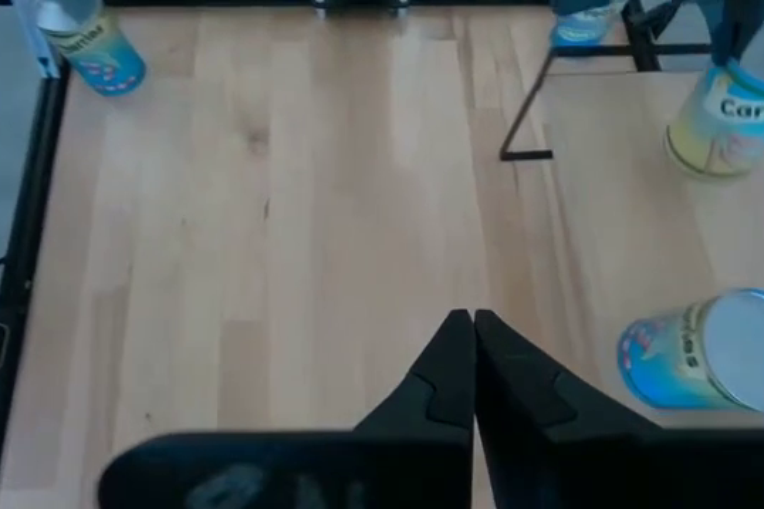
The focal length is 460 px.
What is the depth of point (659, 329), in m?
0.296
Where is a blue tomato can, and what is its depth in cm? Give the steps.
Position in the image: (723, 354)
Edges: (719, 409), (724, 294)
Span in pixels = √((724 − 719)² + (409 − 294)²) = 115 px
True span ≈ 6.6 cm
Depth = focal length × true span / span in pixels = 460 × 6.6 / 115 = 26.4 cm
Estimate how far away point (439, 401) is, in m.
0.062
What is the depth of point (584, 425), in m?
0.057
